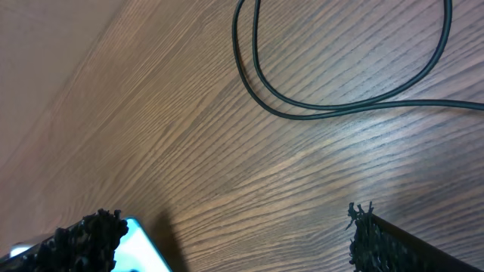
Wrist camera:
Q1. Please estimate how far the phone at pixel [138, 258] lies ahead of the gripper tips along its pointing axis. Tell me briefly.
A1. 5.5 inches from the fingertips.

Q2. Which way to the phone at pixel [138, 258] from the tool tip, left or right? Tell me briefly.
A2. Left.

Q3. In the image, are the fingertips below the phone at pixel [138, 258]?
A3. No.

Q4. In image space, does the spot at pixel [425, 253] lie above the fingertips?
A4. No.

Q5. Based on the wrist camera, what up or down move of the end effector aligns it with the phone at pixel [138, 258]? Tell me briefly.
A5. The phone at pixel [138, 258] is 7.6 inches down.

